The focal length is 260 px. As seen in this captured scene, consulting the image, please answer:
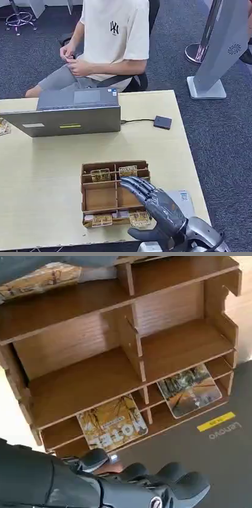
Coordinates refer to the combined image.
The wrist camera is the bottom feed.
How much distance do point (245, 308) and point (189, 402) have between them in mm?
233

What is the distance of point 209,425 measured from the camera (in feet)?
1.383

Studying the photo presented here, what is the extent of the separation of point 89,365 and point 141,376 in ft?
0.171

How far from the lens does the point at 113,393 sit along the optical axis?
0.738ft

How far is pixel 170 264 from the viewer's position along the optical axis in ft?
0.692

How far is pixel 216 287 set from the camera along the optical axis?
0.785 ft

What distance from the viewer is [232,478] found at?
35.2 centimetres

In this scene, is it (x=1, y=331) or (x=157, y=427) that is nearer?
(x=1, y=331)

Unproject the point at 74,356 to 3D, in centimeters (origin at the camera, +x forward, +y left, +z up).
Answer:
(24.4, 4.7, 2.4)

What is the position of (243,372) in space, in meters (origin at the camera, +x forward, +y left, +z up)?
(0.497, -0.227, 0.018)

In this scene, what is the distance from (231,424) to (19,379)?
1.100ft

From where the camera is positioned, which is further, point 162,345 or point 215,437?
point 215,437

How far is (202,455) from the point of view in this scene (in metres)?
0.385

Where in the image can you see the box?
(129, 335)

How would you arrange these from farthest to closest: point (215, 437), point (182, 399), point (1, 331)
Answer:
point (215, 437) → point (182, 399) → point (1, 331)

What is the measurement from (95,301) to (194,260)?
0.303 feet

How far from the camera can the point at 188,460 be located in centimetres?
38.2

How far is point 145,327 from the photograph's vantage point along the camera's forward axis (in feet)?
0.827
